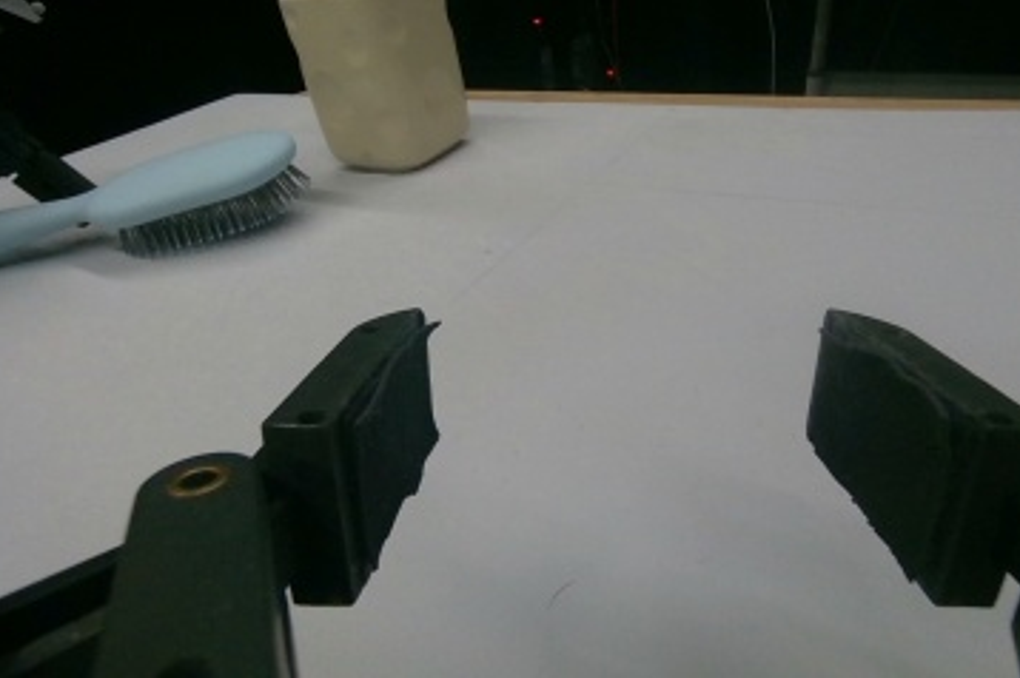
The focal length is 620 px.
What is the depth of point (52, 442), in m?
0.220
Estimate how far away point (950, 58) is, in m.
1.405
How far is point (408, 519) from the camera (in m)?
0.173
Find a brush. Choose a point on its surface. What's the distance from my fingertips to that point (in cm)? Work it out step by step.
Where the fingertips would meet: at (620, 372), depth ≈ 11.2 cm
Brush: at (209, 192), depth ≈ 31.7 cm
Ahead = object depth − fingertip depth = 31.7 − 11.2 = 20.5 cm
Right of the fingertips ≈ -19.5 cm
Down from the fingertips ≈ -8.0 cm
Total distance = √(ahead² + right² + down²) = √(20.5² + (-19.5)² + (-8.0)²) = 29.4 cm
